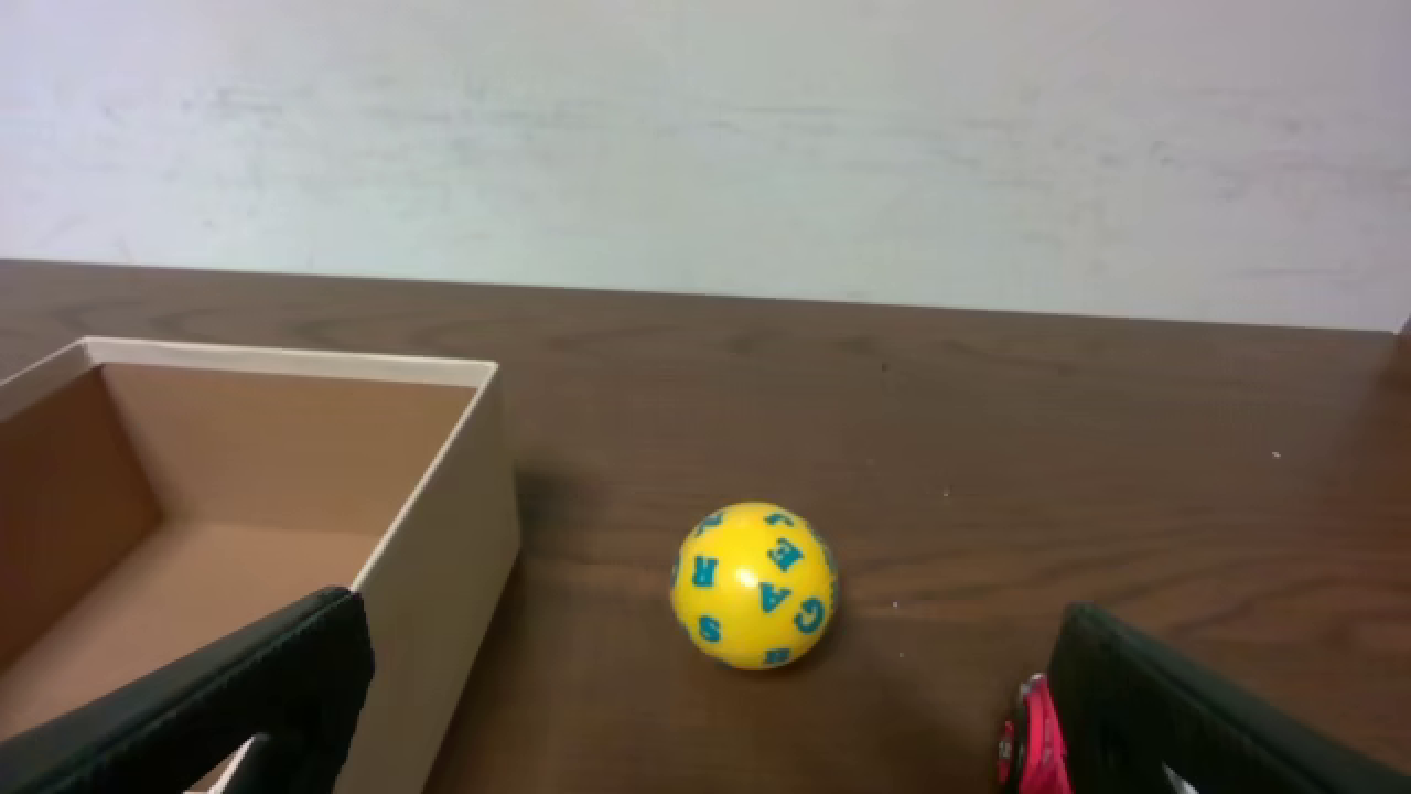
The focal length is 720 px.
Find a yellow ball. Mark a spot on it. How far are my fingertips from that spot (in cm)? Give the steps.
Where the fingertips would meet: pixel (697, 657), depth ≈ 9.5 cm
Yellow ball: pixel (757, 572), depth ≈ 25.8 cm
Ahead = object depth − fingertip depth = 25.8 − 9.5 = 16.3 cm
Right of the fingertips ≈ 2.1 cm
Down from the fingertips ≈ 2.9 cm
Distance = √(ahead² + right² + down²) = √(16.3² + 2.1² + 2.9²) = 16.7 cm
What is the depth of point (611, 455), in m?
0.415
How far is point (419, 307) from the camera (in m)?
0.572
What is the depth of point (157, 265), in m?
0.627
